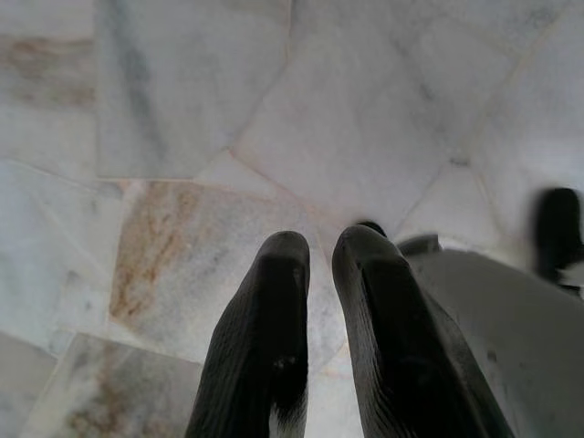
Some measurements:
Say how far point (370, 217) is from the pale marble-tiled floor @ (183, 137). Use mm.
=> Approx. 362 mm
I want to know how far the pale marble-tiled floor @ (183, 137) is from the camera. Use mm.
=> Approx. 669 mm
How far is point (99, 151) from where the picture was taken (mm)?
=> Approx. 685 mm
Quick one: depth of point (370, 217) (mm)?
=> Approx. 647 mm
Let me know the depth of point (117, 70). Use mm.
=> Approx. 670 mm
